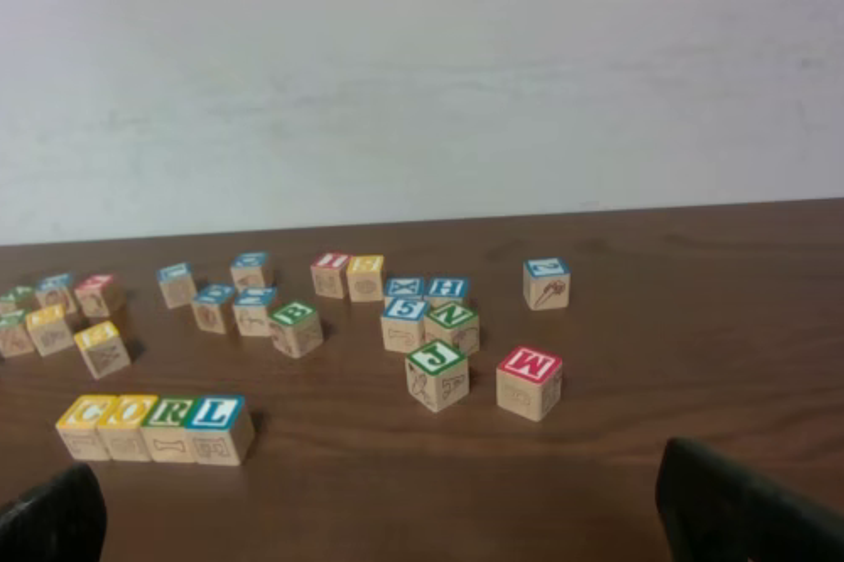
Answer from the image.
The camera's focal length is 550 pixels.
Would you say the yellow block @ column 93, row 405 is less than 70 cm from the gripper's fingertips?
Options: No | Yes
Yes
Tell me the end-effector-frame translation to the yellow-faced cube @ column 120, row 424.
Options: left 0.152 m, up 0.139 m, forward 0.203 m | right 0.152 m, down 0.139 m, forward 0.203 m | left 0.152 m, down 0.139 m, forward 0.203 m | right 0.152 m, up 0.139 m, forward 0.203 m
left 0.152 m, down 0.139 m, forward 0.203 m
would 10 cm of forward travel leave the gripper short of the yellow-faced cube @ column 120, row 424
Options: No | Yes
Yes
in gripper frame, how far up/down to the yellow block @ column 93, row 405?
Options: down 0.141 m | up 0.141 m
down 0.141 m
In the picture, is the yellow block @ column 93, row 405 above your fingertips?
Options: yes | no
yes
